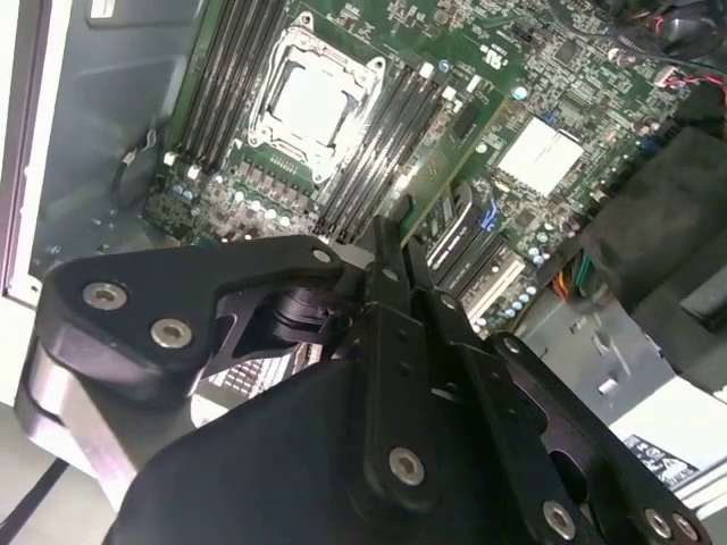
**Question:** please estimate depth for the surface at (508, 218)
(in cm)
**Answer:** Approximately 35.1 cm

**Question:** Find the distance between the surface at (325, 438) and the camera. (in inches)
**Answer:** Approximately 2.8 in

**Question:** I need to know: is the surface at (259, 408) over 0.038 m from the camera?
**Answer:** Yes

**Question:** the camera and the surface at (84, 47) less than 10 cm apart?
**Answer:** No

